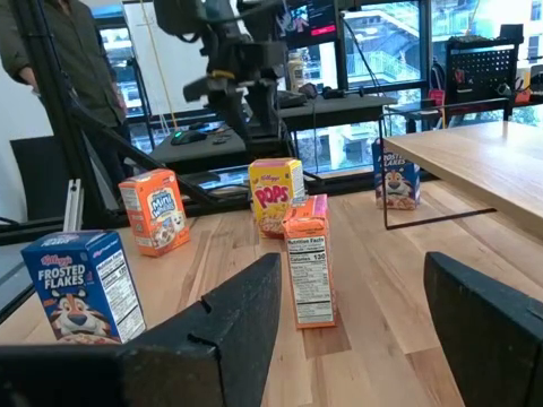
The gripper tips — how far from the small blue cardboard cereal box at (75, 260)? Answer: 0.329 meters
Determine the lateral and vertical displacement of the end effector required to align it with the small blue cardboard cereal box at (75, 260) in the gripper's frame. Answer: 0.238 meters to the left; 0.111 meters down
